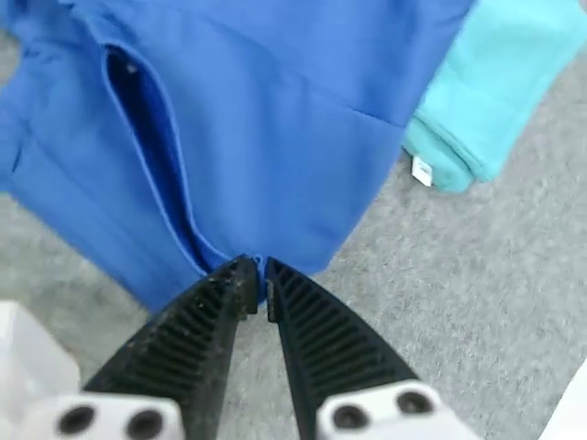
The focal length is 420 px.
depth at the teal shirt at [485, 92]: 25.7 cm
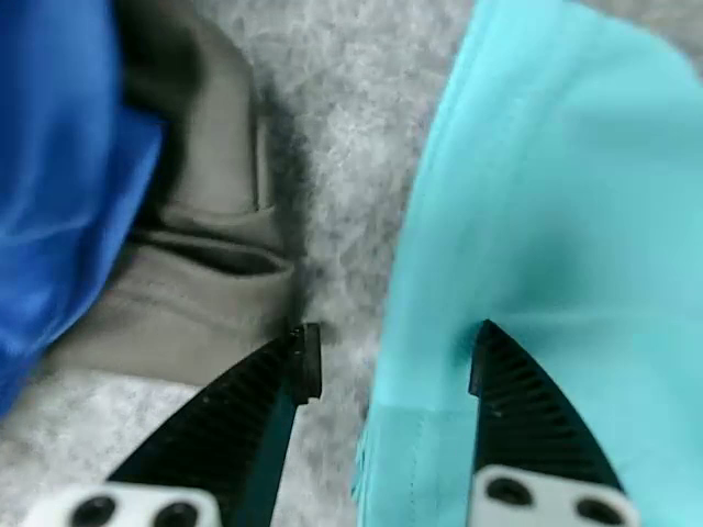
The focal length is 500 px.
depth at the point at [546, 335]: 11.9 cm
